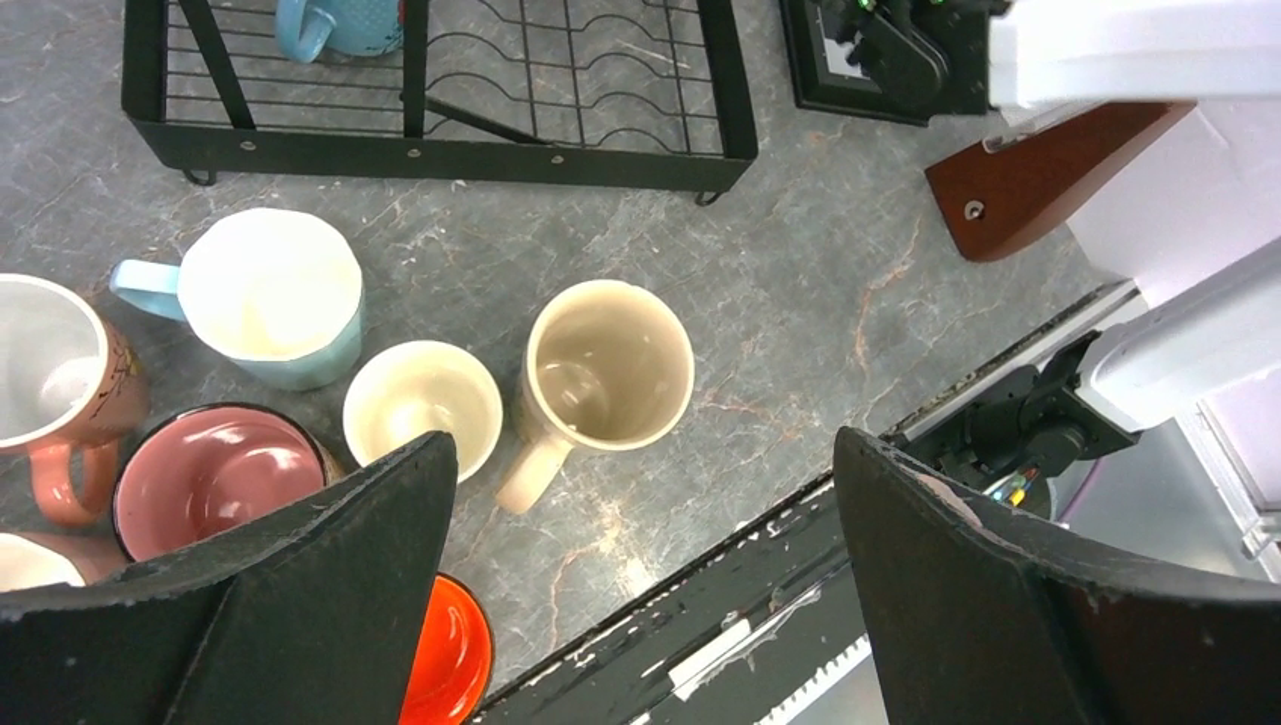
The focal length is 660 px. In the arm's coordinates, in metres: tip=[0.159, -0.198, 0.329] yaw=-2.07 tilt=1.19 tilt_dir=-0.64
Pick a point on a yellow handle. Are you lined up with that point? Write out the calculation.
Yellow handle: at (540, 459)
Going straight down, the gripper lands at: (514, 510)
Gap right in the picture ~ 0.010 m
Gap up in the picture ~ 0.024 m
Picture right, in the arm's axes = (cos(yaw), sin(yaw)) = (cos(-2.07), sin(-2.07)) = (-0.479, -0.878)
Picture up, in the arm's axes = (-sin(yaw), cos(yaw)) = (0.878, -0.479)
Move = gap right * picture right + gap up * picture up = 0.010 * (-0.479, -0.878) + 0.024 * (0.878, -0.479) = (0.016, -0.020) m
New position = tip + move = (0.159, -0.198) + (0.016, -0.020) = (0.175, -0.218) m
Length of the move = sqrt(0.016**2 + (-0.020)**2) = 0.026 m
Lined up (within 0.02 m)? 0.026 >= 0.02, so no
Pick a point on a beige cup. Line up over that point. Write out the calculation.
Beige cup: at (606, 373)
Going straight down, the gripper lands at: (514, 510)
Gap right in the picture ~ 0.070 m
Gap up in the picture ~ 0.100 m
Picture right, in the arm's axes = (cos(yaw), sin(yaw)) = (cos(-2.07), sin(-2.07)) = (-0.479, -0.878)
Picture up, in the arm's axes = (-sin(yaw), cos(yaw)) = (0.878, -0.479)
Move = gap right * picture right + gap up * picture up = 0.070 * (-0.479, -0.878) + 0.100 * (0.878, -0.479) = (0.054, -0.109) m
New position = tip + move = (0.159, -0.198) + (0.054, -0.109) = (0.213, -0.307) m
Length of the move = sqrt(0.054**2 + (-0.109)**2) = 0.122 m
Already lined up (within 0.02 m)? 0.122 >= 0.02, so no
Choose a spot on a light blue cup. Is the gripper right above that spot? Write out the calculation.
Light blue cup: at (265, 290)
Going straight down, the gripper lands at: (514, 510)
Gap right in the picture ~ -0.149 m
Gap up in the picture ~ 0.136 m
Picture right, in the arm's axes = (cos(yaw), sin(yaw)) = (cos(-2.07), sin(-2.07)) = (-0.479, -0.878)
Picture up, in the arm's axes = (-sin(yaw), cos(yaw)) = (0.878, -0.479)
Move = gap right * picture right + gap up * picture up = -0.149 * (-0.479, -0.878) + 0.136 * (0.878, -0.479) = (0.191, 0.066) m
New position = tip + move = (0.159, -0.198) + (0.191, 0.066) = (0.350, -0.132) m
Length of the move = sqrt(0.191**2 + 0.066**2) = 0.202 m
Lined up (within 0.02 m)? 0.202 >= 0.02, so no
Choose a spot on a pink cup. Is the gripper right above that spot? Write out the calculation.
Pink cup: at (228, 461)
Going straight down, the gripper lands at: (514, 510)
Gap right in the picture ~ -0.157 m
Gap up in the picture ~ 0.032 m
Picture right, in the arm's axes = (cos(yaw), sin(yaw)) = (cos(-2.07), sin(-2.07)) = (-0.479, -0.878)
Picture up, in the arm's axes = (-sin(yaw), cos(yaw)) = (0.878, -0.479)
Move = gap right * picture right + gap up * picture up = -0.157 * (-0.479, -0.878) + 0.032 * (0.878, -0.479) = (0.103, 0.123) m
New position = tip + move = (0.159, -0.198) + (0.103, 0.123) = (0.262, -0.075) m
Length of the move = sqrt(0.103**2 + 0.123**2) = 0.160 m
Lined up (within 0.02 m)? 0.160 >= 0.02, so no
